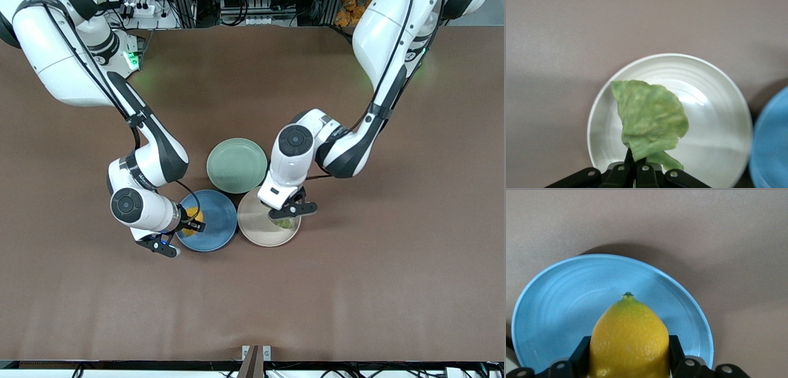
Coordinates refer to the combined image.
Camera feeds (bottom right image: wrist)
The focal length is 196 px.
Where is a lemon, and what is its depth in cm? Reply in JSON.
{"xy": [628, 347], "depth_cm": 12.8}
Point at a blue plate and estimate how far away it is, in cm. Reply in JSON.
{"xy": [557, 302], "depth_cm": 21.1}
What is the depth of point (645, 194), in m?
0.17
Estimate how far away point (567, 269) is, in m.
0.19
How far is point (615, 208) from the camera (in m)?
0.18
